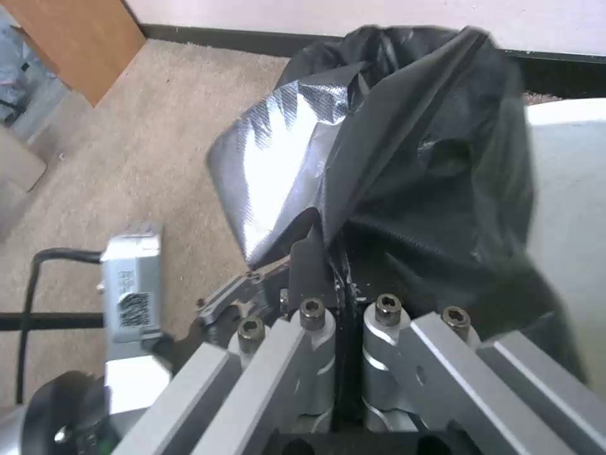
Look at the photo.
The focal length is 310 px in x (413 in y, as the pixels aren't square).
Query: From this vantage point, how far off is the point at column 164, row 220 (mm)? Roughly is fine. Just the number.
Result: 737
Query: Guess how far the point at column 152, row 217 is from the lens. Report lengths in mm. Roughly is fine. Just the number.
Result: 759
